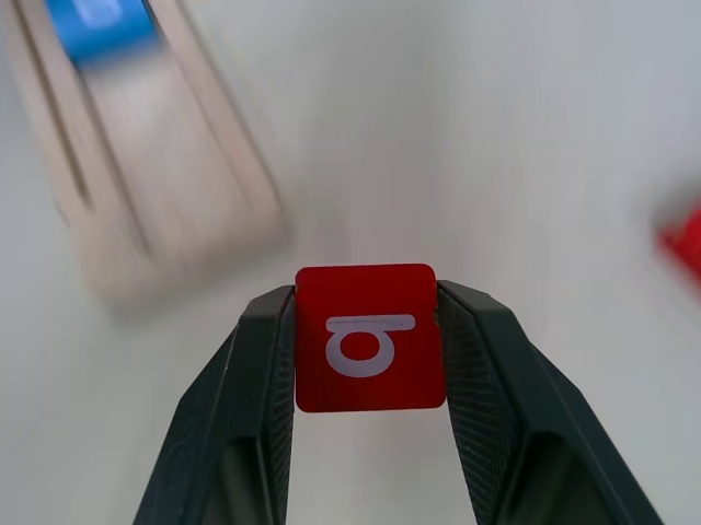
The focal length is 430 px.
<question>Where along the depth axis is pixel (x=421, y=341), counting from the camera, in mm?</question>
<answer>95 millimeters.</answer>
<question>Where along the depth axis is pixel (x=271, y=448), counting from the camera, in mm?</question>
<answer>61 millimeters.</answer>
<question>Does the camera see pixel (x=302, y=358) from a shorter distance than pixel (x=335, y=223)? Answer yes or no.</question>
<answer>Yes.</answer>
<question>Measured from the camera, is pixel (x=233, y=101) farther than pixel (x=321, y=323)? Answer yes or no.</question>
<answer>Yes.</answer>
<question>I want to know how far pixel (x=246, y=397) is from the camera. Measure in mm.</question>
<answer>62 millimeters.</answer>
